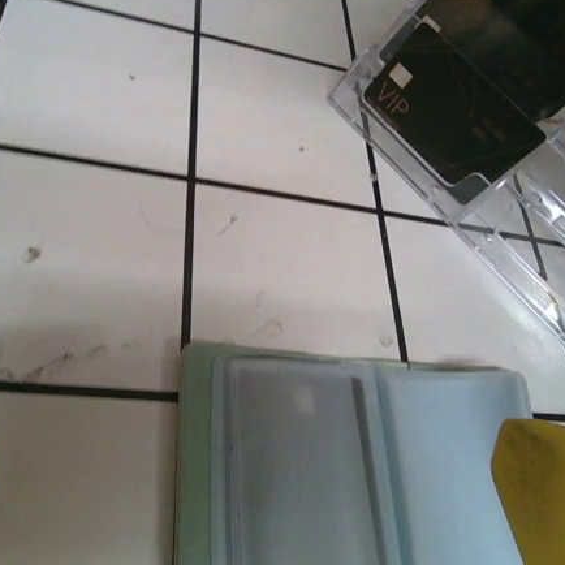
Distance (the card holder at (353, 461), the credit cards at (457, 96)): 193mm
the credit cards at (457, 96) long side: 86mm
